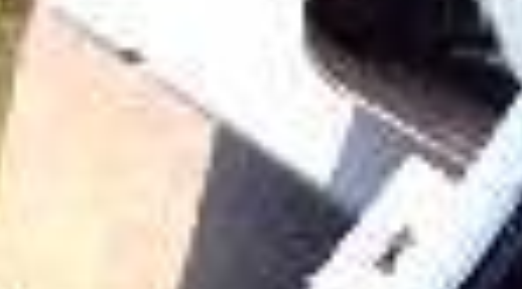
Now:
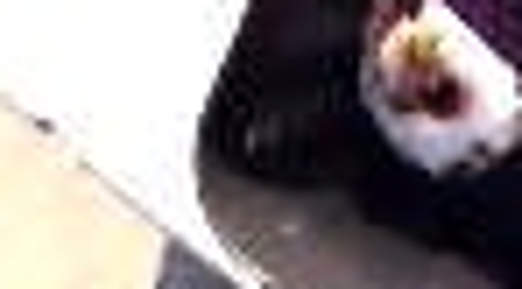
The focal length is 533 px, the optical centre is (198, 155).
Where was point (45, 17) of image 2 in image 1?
out of view
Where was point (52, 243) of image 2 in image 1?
[92, 202]
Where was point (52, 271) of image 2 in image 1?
[91, 230]
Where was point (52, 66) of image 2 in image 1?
[141, 3]
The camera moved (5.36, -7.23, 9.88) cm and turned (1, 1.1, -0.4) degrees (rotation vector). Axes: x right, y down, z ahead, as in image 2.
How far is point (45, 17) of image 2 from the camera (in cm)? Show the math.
In image 1: out of view, so can't triangulate
Depth by eye ≈ 41.5 cm
